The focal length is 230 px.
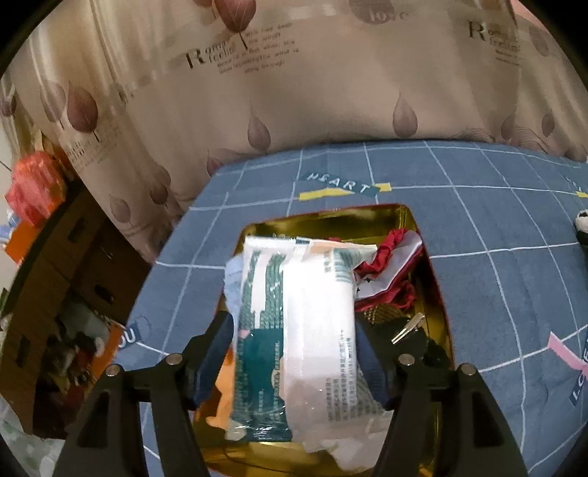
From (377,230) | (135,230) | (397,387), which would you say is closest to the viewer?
(397,387)

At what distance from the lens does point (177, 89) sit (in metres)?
0.329

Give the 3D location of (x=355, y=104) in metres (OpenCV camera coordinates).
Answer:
(0.115, -0.260, 0.322)

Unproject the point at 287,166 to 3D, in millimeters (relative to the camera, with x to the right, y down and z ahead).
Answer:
(-4, -161, 402)

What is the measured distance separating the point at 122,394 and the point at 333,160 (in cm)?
40.8

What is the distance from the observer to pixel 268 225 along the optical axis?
23.8cm

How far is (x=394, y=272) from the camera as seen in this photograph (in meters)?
0.147

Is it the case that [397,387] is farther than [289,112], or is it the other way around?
[289,112]

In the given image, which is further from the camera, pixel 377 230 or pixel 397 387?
pixel 377 230

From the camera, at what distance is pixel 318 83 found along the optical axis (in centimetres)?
29.9

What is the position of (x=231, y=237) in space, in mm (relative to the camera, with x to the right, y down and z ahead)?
(-83, -21, 314)

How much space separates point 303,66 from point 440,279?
36.4 centimetres

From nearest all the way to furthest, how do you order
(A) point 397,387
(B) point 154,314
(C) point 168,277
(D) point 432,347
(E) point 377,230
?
(A) point 397,387
(D) point 432,347
(E) point 377,230
(B) point 154,314
(C) point 168,277

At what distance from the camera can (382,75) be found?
267 millimetres

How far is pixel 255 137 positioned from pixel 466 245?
41.8 cm

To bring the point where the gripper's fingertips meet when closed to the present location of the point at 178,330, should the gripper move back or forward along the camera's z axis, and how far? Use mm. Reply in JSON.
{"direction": "forward", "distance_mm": 104}

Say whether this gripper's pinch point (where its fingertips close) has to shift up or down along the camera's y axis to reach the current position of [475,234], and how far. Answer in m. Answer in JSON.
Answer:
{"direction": "up", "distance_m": 0.057}

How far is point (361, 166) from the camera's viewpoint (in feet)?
1.118

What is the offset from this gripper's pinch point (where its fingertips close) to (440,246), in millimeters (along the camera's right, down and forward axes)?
(166, -42, 78)

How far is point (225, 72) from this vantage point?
30.4 cm

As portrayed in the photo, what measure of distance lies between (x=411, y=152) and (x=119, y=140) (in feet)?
2.174

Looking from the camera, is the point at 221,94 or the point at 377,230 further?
the point at 221,94

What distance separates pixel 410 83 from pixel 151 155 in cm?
55.4

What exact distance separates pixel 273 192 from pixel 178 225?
0.177 m

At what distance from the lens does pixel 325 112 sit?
346 mm

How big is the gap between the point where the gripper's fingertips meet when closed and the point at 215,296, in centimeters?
15.3

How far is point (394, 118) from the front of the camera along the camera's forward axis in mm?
324
